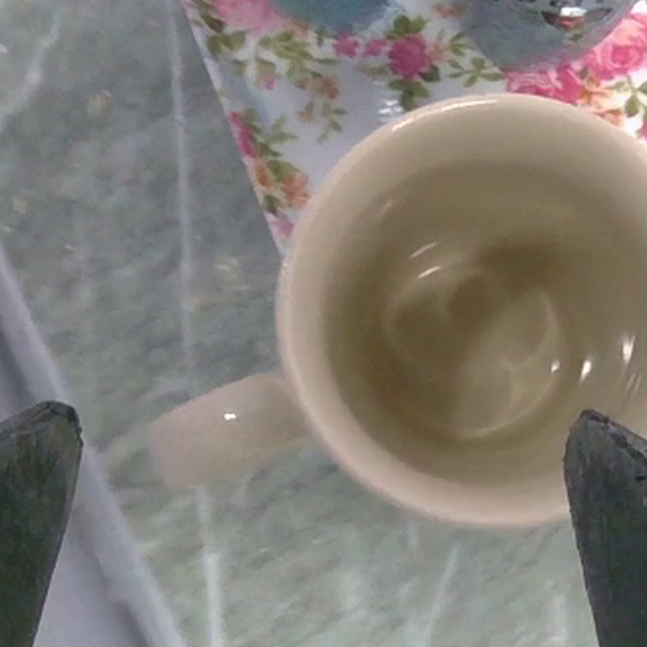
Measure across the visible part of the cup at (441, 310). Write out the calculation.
True size ≈ 8.8 cm
Edges: (415, 509), (471, 97)
Size in pixels = √((471 - 415)² + (509 - 97)²) = 416 px
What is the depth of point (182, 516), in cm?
32.4
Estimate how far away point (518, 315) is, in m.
0.31
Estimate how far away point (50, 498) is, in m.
0.14
